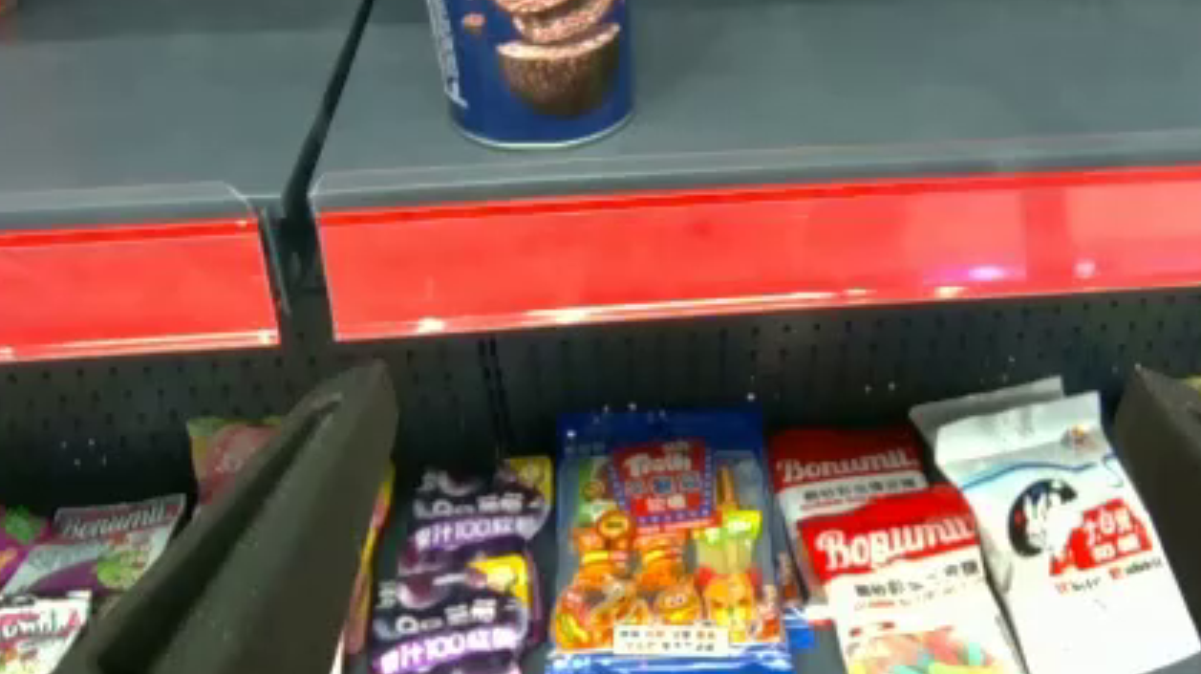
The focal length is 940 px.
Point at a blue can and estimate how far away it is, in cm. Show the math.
Position in the image: (528, 24)
Edge pixels: (434, 29), (626, 25)
Size in pixels = sqrt((626 - 434)**2 + (29 - 25)**2) = 192 px
Real size ~ 6.1 cm
Distance = focal length * real size / size in pixels = 940 * 6.1 / 192 = 29.9 cm
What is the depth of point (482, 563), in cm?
68.0
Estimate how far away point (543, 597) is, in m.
0.67
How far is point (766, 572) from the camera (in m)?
0.67
